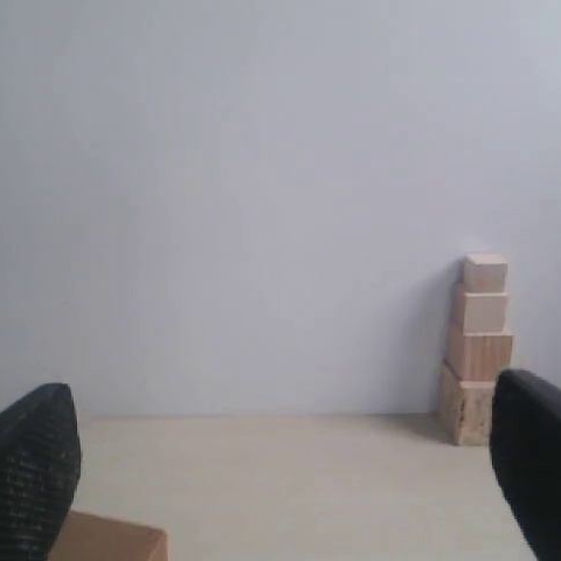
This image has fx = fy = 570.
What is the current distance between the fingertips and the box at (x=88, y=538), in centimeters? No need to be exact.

38

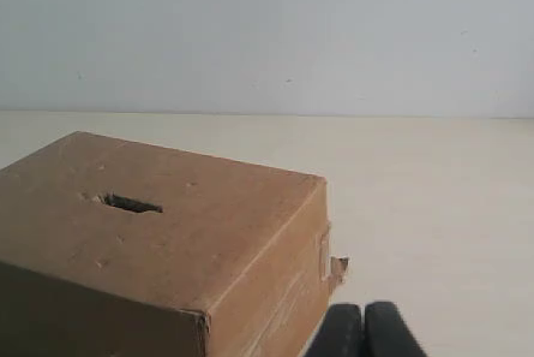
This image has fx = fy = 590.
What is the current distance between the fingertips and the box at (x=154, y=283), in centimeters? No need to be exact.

18

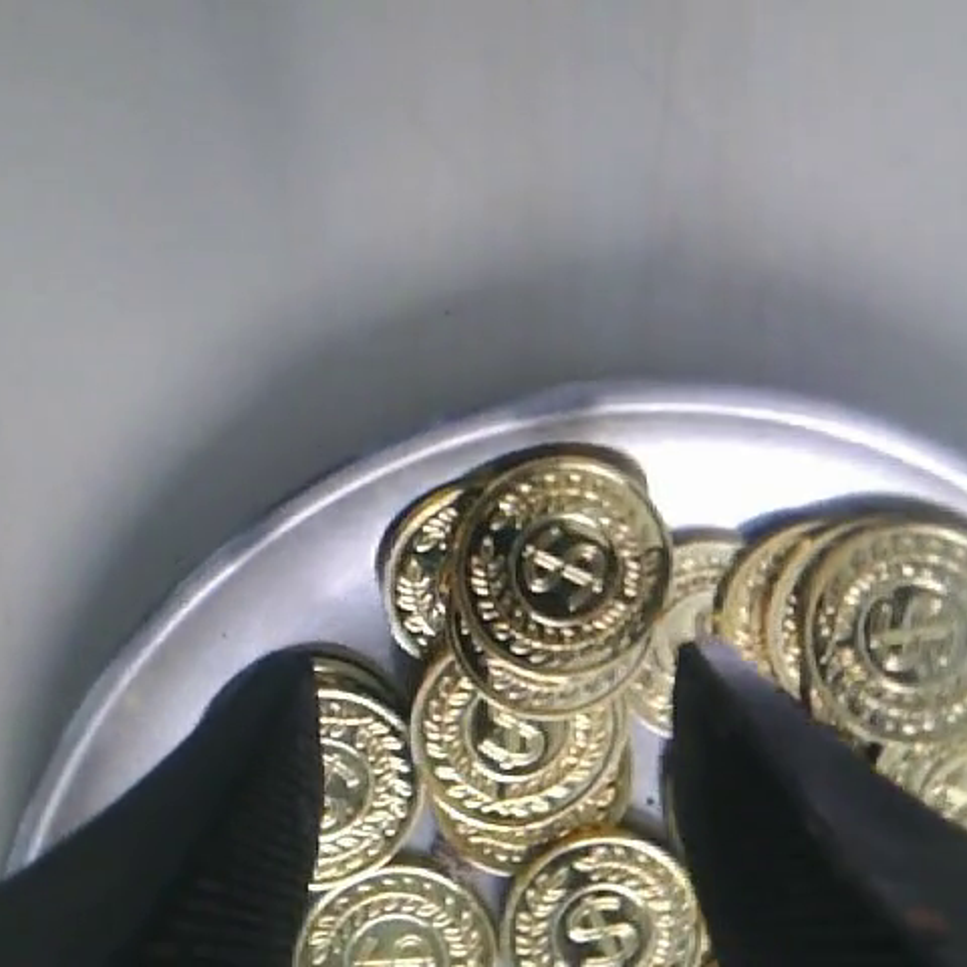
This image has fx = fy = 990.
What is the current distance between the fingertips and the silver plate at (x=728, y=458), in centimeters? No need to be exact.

6

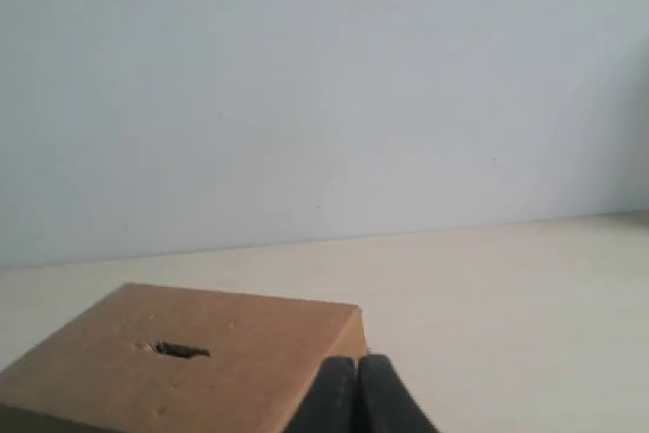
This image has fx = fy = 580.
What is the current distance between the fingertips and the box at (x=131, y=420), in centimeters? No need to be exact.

21

